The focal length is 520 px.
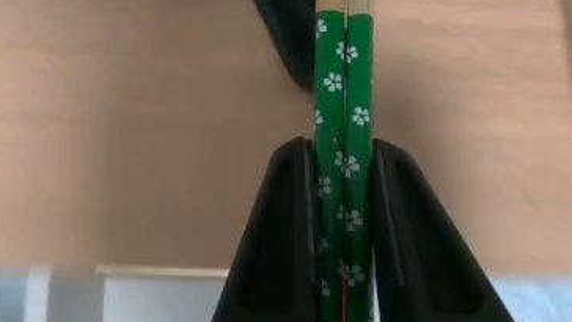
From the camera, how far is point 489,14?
0.608 ft

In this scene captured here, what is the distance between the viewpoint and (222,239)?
6.57 inches

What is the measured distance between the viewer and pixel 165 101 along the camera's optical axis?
176mm

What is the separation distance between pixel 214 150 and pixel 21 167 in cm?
6.3

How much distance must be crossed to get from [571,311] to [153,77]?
3.098 ft

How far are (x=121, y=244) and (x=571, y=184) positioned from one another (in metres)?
0.15

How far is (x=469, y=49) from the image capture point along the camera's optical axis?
7.18 inches

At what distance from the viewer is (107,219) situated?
0.17 m

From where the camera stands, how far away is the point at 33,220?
0.547 ft

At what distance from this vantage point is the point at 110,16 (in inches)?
7.13

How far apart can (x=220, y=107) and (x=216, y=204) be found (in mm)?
33

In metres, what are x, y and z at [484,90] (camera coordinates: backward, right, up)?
(-0.179, 0.070, 0.025)

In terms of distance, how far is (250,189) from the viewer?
171 mm

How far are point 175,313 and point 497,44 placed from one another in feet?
1.50

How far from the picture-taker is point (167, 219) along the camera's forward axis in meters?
0.17

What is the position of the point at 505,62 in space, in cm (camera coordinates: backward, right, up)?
(-18.1, 7.8, 3.5)

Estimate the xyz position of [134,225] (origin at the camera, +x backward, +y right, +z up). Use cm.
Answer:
(-16.7, -4.9, -2.1)

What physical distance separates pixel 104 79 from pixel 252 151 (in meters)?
0.06
